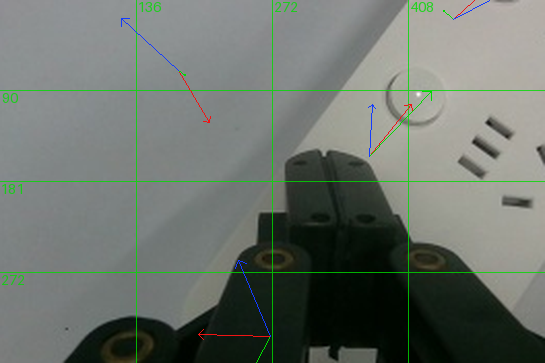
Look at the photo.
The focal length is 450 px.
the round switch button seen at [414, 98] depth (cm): 12
